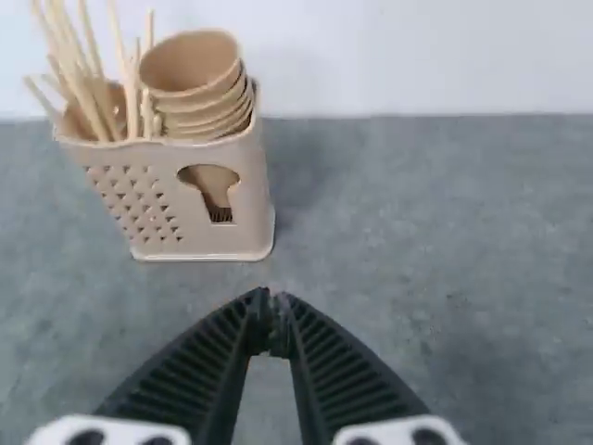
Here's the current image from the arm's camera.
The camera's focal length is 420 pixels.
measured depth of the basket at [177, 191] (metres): 0.339
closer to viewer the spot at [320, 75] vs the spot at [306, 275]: spot at [306, 275]
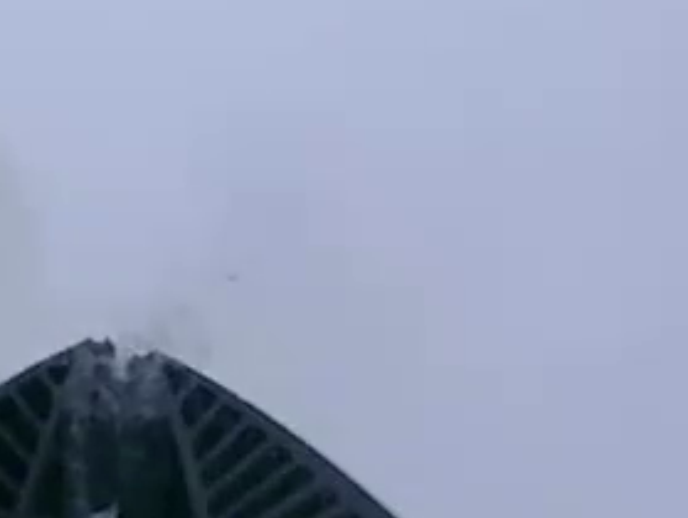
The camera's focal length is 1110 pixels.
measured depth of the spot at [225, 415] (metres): 0.117
